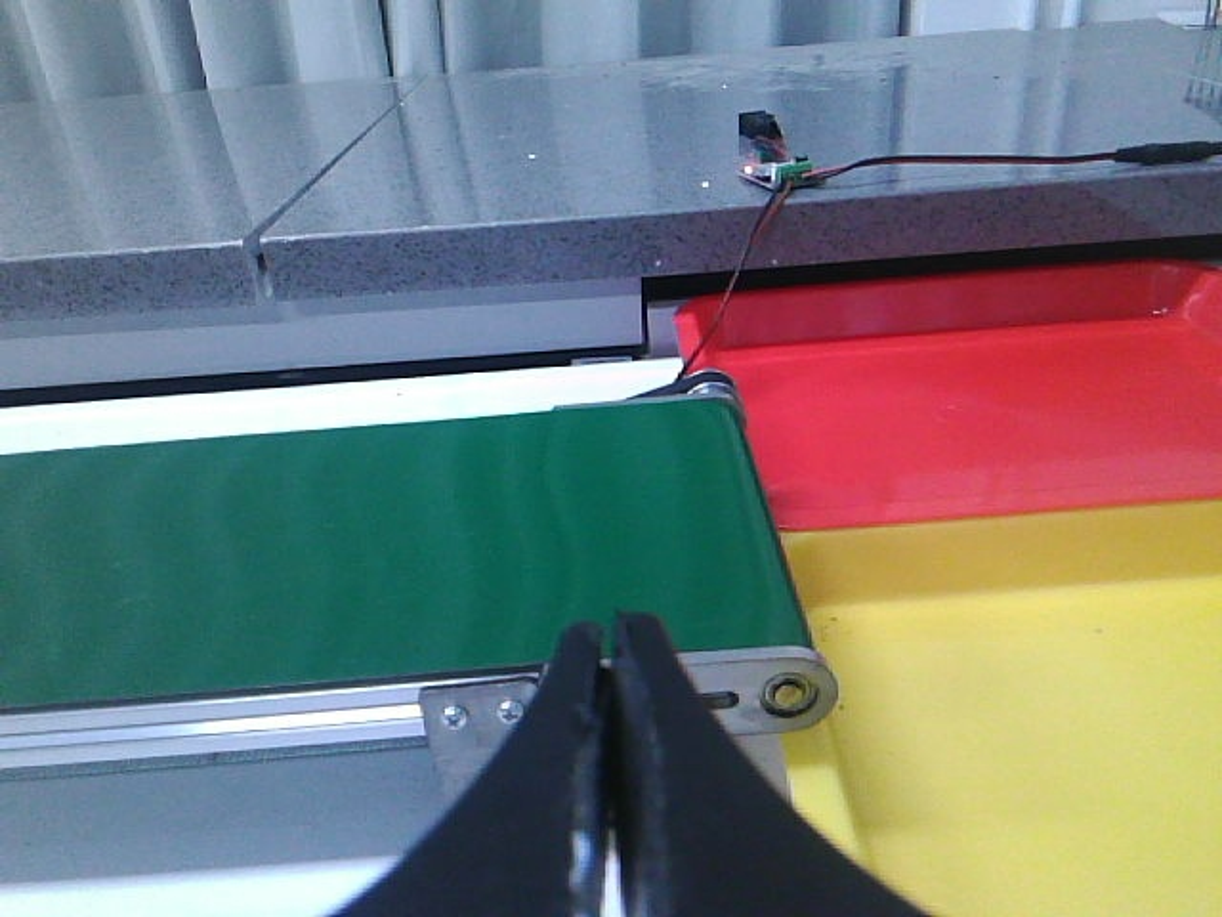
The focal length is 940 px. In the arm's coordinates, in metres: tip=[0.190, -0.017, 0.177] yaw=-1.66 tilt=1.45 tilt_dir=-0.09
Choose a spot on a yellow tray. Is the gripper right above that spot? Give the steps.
Yellow tray: at (1016, 759)
Where the gripper would land: below the picture
Offset right in the picture ~ 0.117 m
Offset up in the picture ~ 0.134 m
Picture right, in the arm's axes = (cos(yaw), sin(yaw)) = (cos(-1.66), sin(-1.66)) = (-0.089, -0.996)
Picture up, in the arm's axes = (-sin(yaw), cos(yaw)) = (0.996, -0.089)
Move = offset right * picture right + offset up * picture up = 0.117 * (-0.089, -0.996) + 0.134 * (0.996, -0.089) = (0.123, -0.128) m
Target = tip + move = (0.190, -0.017) + (0.123, -0.128) = (0.313, -0.145) m
Distance to move = sqrt(0.123**2 + (-0.128)**2) = 0.178 m
Lined up (within 0.02 m)? 0.178 >= 0.02, so no
